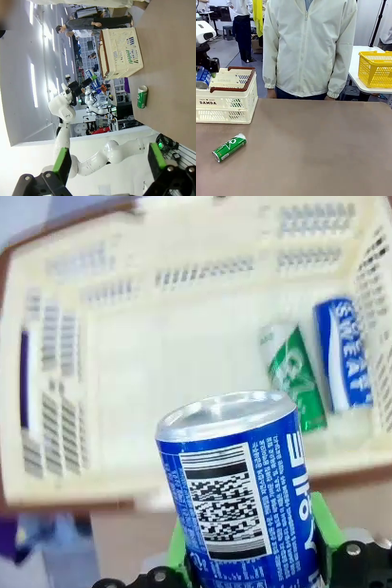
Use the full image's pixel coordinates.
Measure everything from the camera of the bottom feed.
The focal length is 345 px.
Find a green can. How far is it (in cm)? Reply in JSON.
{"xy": [295, 372], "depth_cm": 37.4}
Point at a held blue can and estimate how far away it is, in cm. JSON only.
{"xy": [230, 484], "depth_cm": 10.1}
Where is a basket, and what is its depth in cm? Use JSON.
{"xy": [123, 321], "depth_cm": 45.7}
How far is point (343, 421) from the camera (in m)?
0.41
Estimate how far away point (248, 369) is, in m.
0.43
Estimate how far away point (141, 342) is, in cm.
45.1
